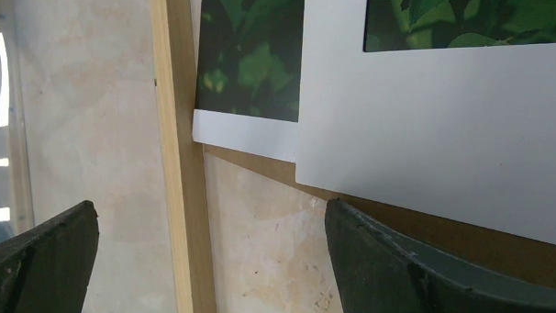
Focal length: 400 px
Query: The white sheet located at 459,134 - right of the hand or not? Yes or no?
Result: Yes
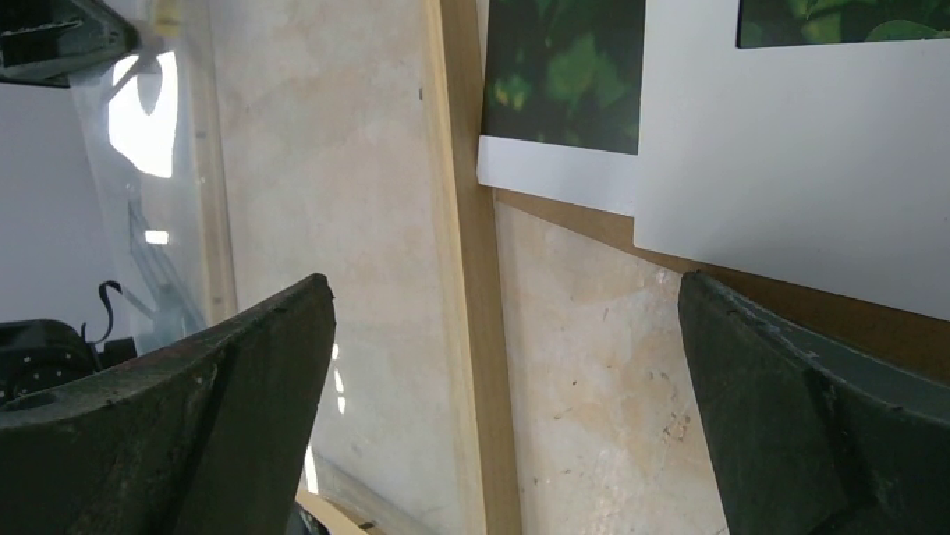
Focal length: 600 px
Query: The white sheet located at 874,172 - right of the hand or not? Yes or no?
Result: Yes
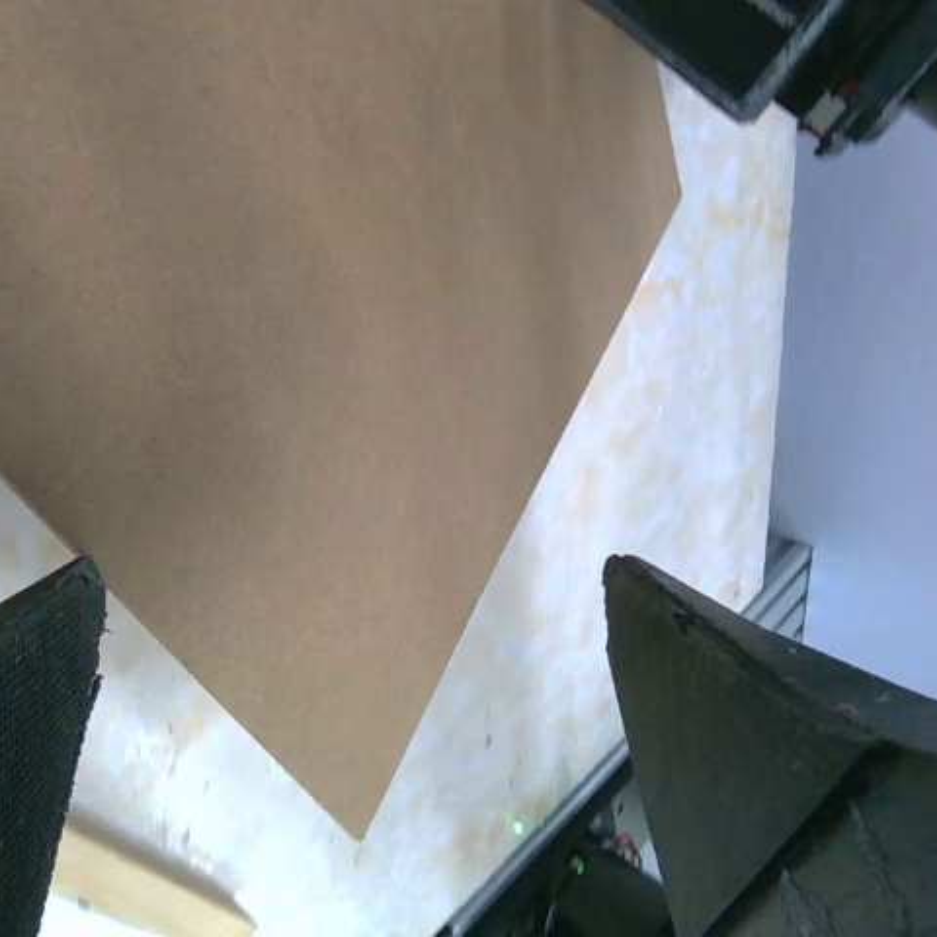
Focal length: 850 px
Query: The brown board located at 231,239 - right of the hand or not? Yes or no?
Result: No
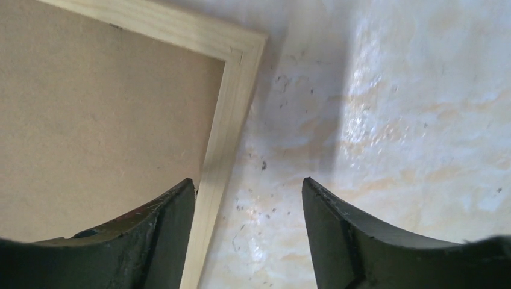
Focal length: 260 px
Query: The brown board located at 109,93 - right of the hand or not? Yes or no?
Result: No
